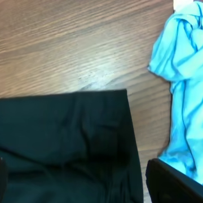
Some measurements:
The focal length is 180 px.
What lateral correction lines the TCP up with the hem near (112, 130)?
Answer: Taken left-right from the claw, the hem near (112, 130) is located 2.2 in to the right.
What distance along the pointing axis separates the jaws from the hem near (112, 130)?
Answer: The remaining forward travel before the fingers are even with the hem near (112, 130) is 6.9 in.
